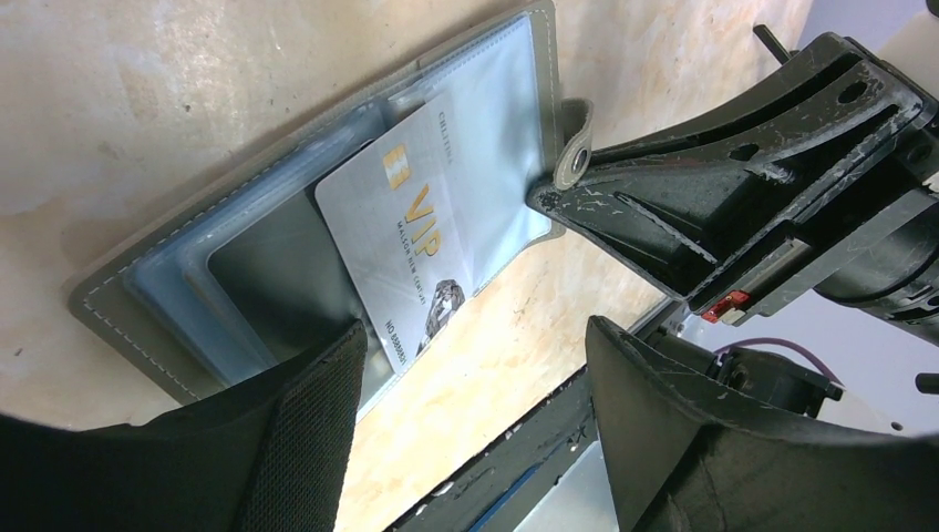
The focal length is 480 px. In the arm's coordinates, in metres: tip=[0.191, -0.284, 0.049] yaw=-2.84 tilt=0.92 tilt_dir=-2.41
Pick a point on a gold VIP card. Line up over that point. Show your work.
Gold VIP card: pixel (382, 196)
Spot straight below the gripper: (415, 295)
Gap right in the image ≈ -0.012 m
Gap up in the image ≈ 0.040 m
Image right, in the arm's axes = (cos(yaw), sin(yaw)) = (cos(-2.84), sin(-2.84)) = (-0.955, -0.297)
Image up, in the arm's axes = (-sin(yaw), cos(yaw)) = (0.297, -0.955)
Move = gap right * image right + gap up * image up = -0.012 * (-0.955, -0.297) + 0.040 * (0.297, -0.955) = (0.023, -0.035) m
Goal = tip + move = (0.191, -0.284) + (0.023, -0.035) = (0.214, -0.319) m
Distance to move = sqrt(0.023^2 + (-0.035)^2) = 0.042 m
Lined up already (within 0.02 m)? 0.042 >= 0.02, so no
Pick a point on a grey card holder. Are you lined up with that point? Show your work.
Grey card holder: pixel (223, 294)
Spot straight below the gripper: (415, 295)
Gap right in the image ≈ -0.059 m
Gap up in the image ≈ 0.031 m
Image right, in the arm's axes = (cos(yaw), sin(yaw)) = (cos(-2.84), sin(-2.84)) = (-0.955, -0.297)
Image up, in the arm's axes = (-sin(yaw), cos(yaw)) = (0.297, -0.955)
Move = gap right * image right + gap up * image up = -0.059 * (-0.955, -0.297) + 0.031 * (0.297, -0.955) = (0.066, -0.012) m
Goal = tip + move = (0.191, -0.284) + (0.066, -0.012) = (0.257, -0.296) m
Distance to move = sqrt(0.066^2 + (-0.012)^2) = 0.067 m
Lined up (within 0.02 m)? 0.067 >= 0.02, so no
